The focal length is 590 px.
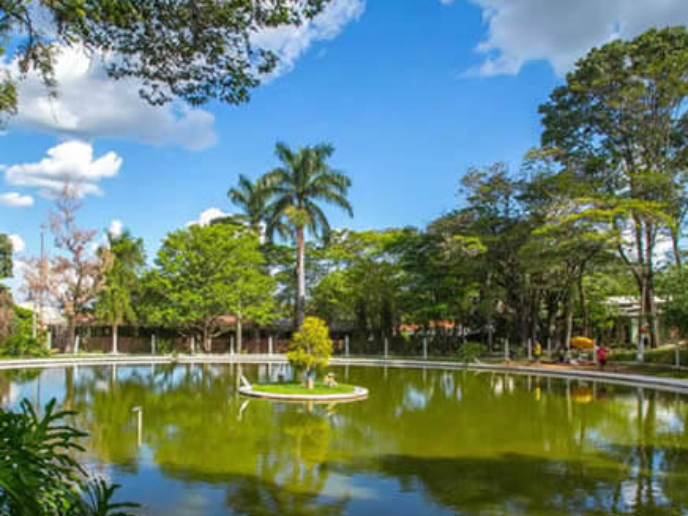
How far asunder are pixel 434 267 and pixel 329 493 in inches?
1024

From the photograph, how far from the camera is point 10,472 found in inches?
94.3

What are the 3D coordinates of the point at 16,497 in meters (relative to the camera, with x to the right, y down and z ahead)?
(-1.35, 0.99, 2.36)

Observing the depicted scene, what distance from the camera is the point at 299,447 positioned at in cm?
980

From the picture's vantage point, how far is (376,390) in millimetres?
19031

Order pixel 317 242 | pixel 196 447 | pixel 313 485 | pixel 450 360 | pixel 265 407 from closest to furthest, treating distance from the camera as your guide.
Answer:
pixel 313 485 → pixel 196 447 → pixel 265 407 → pixel 450 360 → pixel 317 242

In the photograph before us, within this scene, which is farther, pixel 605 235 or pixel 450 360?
pixel 450 360

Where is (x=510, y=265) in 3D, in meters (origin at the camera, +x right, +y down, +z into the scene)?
(8.66, 0.45, 31.19)

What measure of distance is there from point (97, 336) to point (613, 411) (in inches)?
1236

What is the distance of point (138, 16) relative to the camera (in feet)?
16.9

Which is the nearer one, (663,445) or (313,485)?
(313,485)

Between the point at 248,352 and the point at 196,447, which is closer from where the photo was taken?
the point at 196,447

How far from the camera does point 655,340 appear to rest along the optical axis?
90.2 feet

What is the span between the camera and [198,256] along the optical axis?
109ft

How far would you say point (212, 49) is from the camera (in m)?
5.71

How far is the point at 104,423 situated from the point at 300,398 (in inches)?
212

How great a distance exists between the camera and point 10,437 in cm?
259

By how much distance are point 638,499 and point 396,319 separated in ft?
98.0

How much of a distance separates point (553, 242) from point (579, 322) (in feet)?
47.8

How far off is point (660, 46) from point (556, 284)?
1198cm

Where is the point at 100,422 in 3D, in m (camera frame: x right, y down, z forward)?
(-5.03, 3.39, 11.93)

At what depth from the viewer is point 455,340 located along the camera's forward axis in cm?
3590

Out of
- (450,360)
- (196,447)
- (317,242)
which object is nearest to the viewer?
(196,447)
